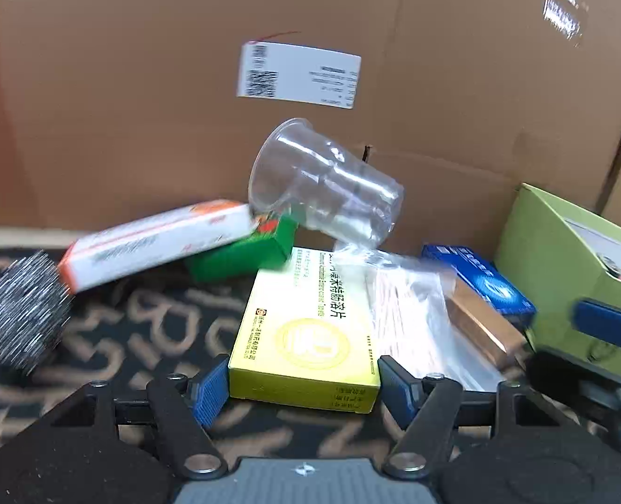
true distance the point at (501, 155) to the point at (492, 169): 1.7 centimetres
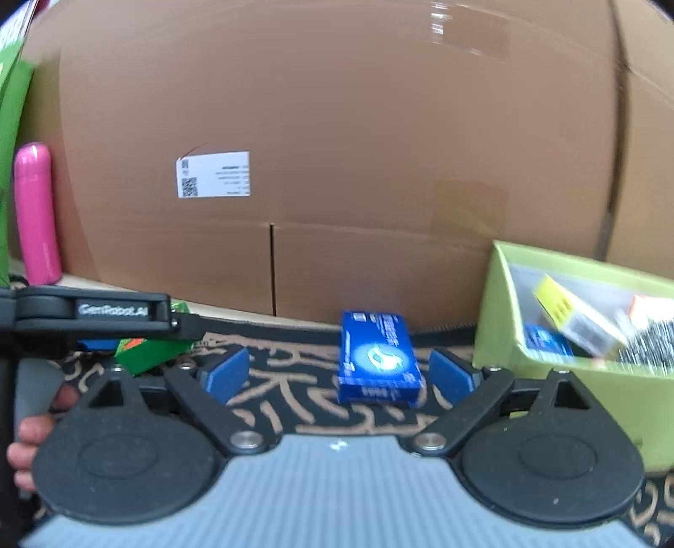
true distance the point at (298, 96) to the point at (258, 234): 11.6 centimetres
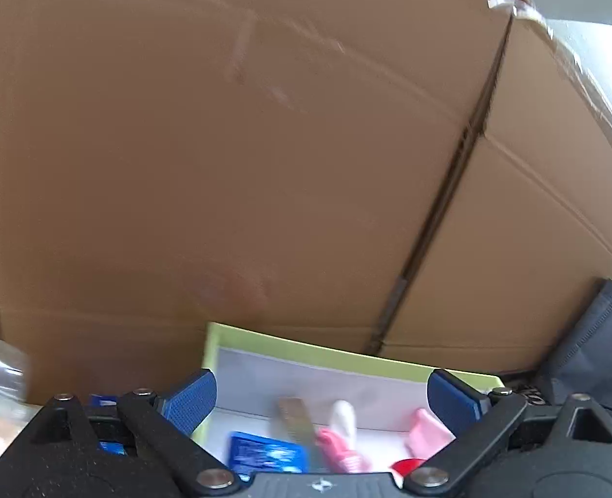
true distance the point at (184, 145) to the point at (130, 108): 3.8 centimetres
